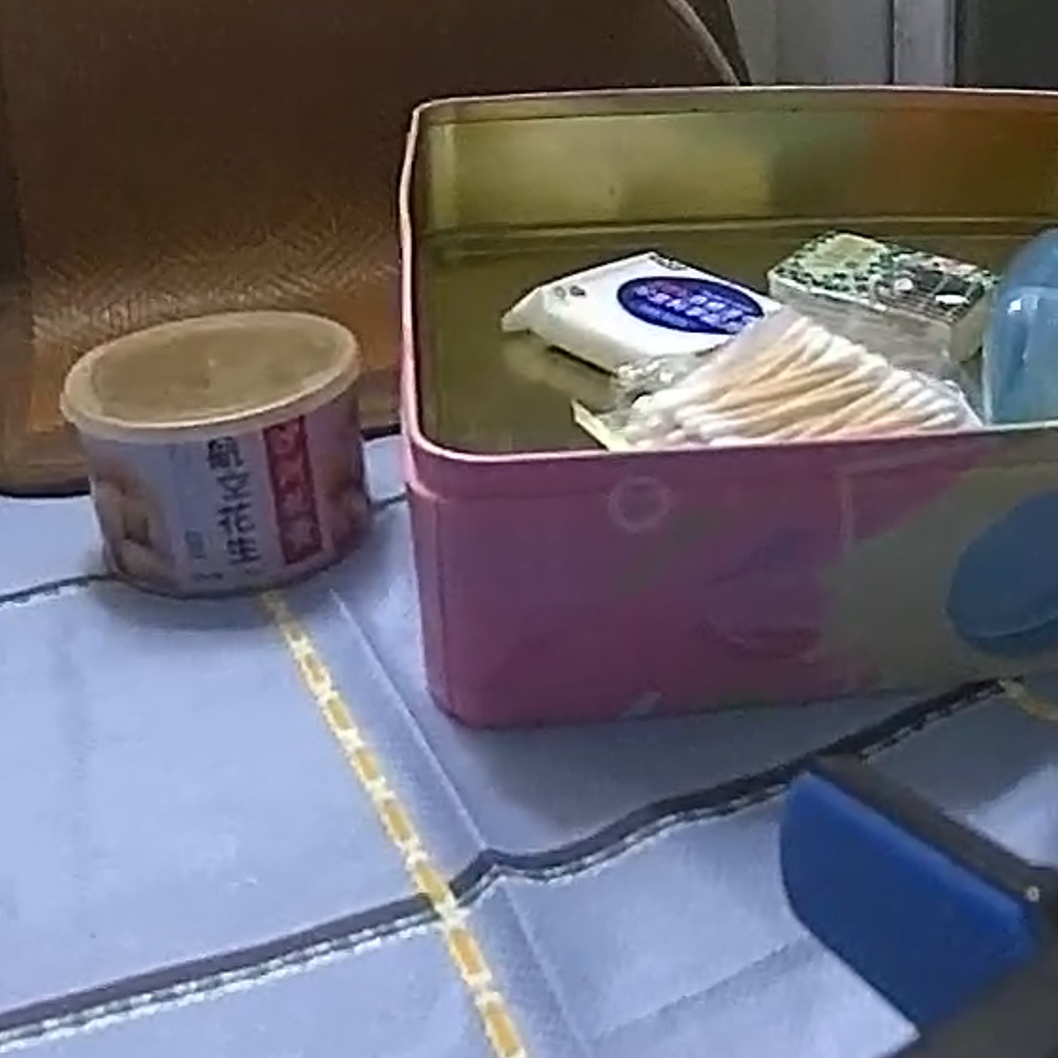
Where in the image do you see a brown board, and how far from the camera (in cm)?
Answer:
column 309, row 61, 56.4cm
Locate a round can and estimate the distance from the camera (cm).
Answer:
column 217, row 483, 36.1cm
Point to the pink tin box, then give the depth in cm.
Answer:
column 949, row 585, 29.0cm
